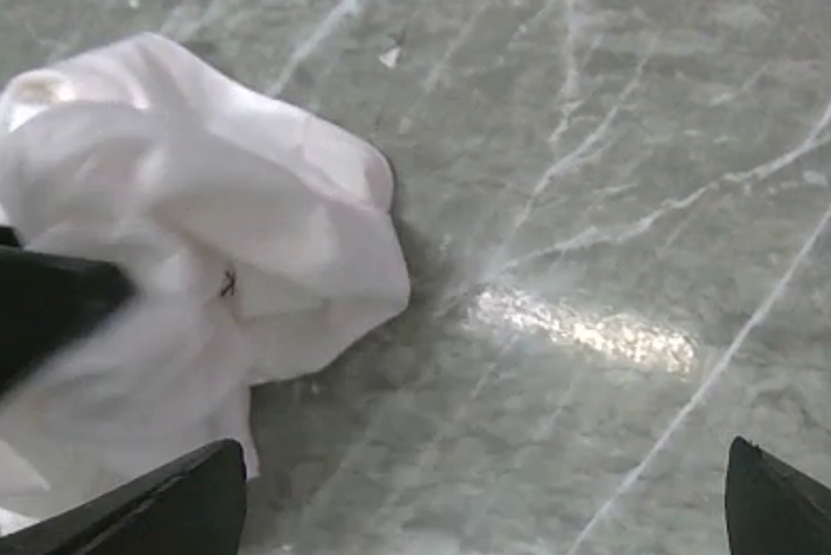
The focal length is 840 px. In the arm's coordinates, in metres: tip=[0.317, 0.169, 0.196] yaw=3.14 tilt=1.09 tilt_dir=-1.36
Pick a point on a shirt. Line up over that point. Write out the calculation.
Shirt: pixel (207, 247)
Spot straight below the gripper: (686, 484)
Offset right in the image ≈ -0.150 m
Offset up in the image ≈ 0.084 m
Image right, in the arm's axes = (cos(yaw), sin(yaw)) = (cos(3.14), sin(3.14)) = (-1.000, 0.002)
Image up, in the arm's axes = (-sin(yaw), cos(yaw)) = (-0.002, -1.000)
Move = offset right · image right + offset up · image up = -0.150 · (-1.000, 0.002) + 0.084 · (-0.002, -1.000) = (0.150, -0.084) m
New position = tip + move = (0.317, 0.169) + (0.150, -0.084) = (0.467, 0.085) m
Length of the move = √(0.150² + (-0.084)²) = 0.172 m
Lined up before moving (within 0.02 m)? 0.172 ≥ 0.02, so no
